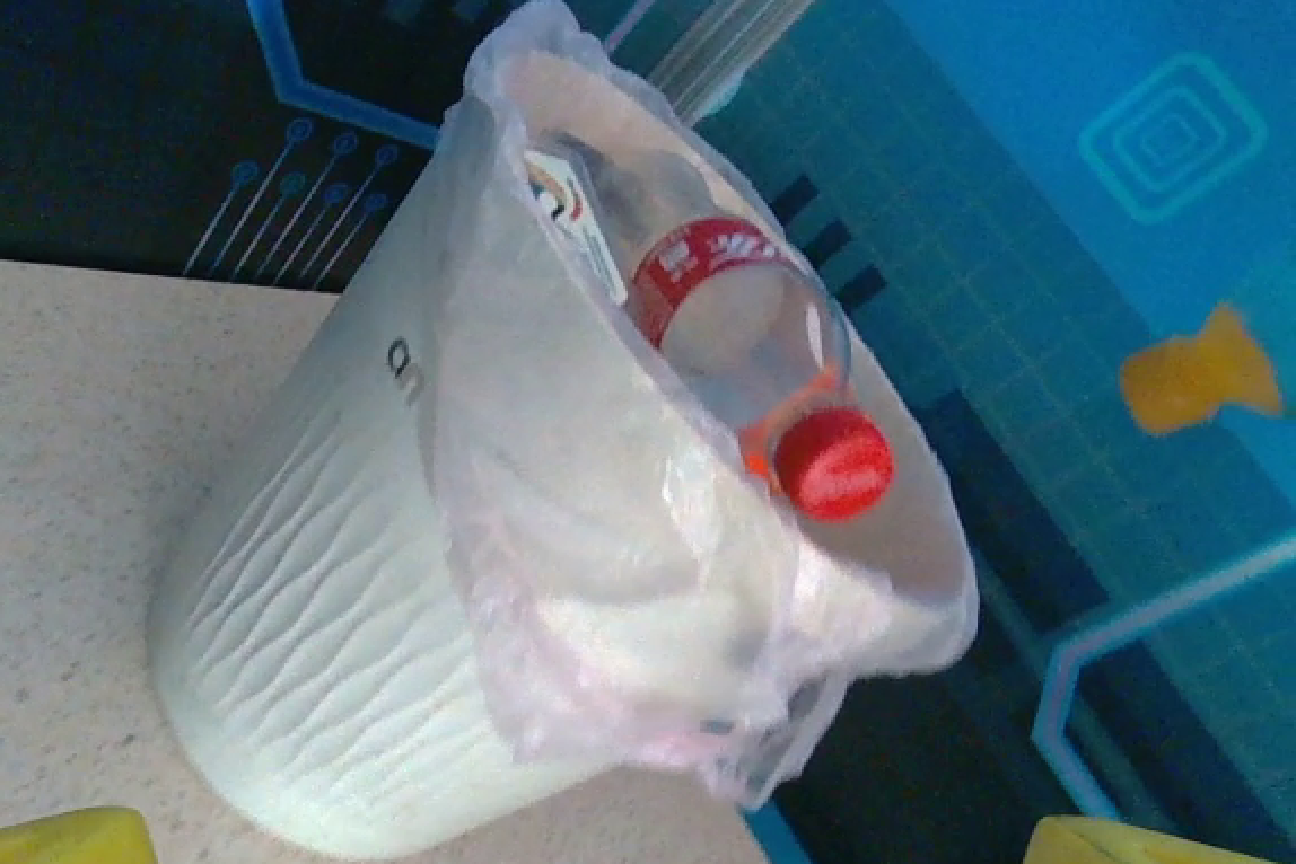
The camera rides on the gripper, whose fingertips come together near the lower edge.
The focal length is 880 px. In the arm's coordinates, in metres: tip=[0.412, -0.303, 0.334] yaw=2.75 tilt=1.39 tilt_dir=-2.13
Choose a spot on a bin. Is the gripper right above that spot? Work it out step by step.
Bin: pixel (346, 648)
Going straight down, the gripper lands: below the picture
Offset right in the picture ≈ 0.037 m
Offset up in the picture ≈ 0.162 m
Picture right, in the arm's axes = (cos(yaw), sin(yaw)) = (cos(2.75), sin(2.75)) = (-0.924, 0.382)
Picture up, in the arm's axes = (-sin(yaw), cos(yaw)) = (-0.382, -0.924)
Move = offset right * picture right + offset up * picture up = 0.037 * (-0.924, 0.382) + 0.162 * (-0.382, -0.924) = (-0.096, -0.136) m
Target = tip + move = (0.412, -0.303) + (-0.096, -0.136) = (0.316, -0.439) m
Distance to move = sqrt((-0.096)^2 + (-0.136)^2) = 0.166 m
Lined up (within 0.02 m)? 0.166 >= 0.02, so no
